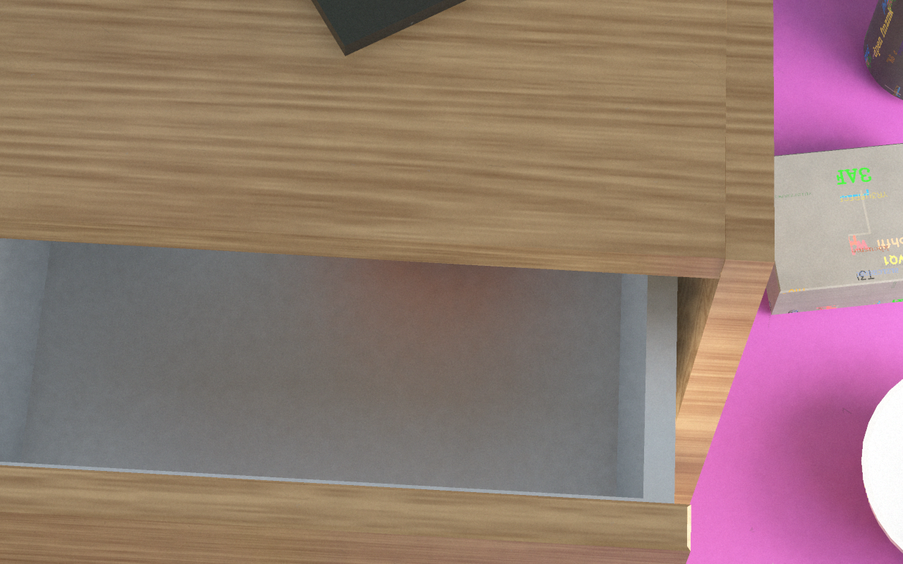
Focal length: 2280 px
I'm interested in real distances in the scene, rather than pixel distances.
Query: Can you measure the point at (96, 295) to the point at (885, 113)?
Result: 60.2 cm
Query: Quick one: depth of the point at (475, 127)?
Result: 58.6 cm
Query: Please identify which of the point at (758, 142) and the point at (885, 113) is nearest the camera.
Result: the point at (758, 142)
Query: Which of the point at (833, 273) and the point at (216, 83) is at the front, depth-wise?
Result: the point at (216, 83)
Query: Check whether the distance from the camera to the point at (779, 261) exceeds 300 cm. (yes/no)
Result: no
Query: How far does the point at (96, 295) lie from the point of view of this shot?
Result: 70.3 cm
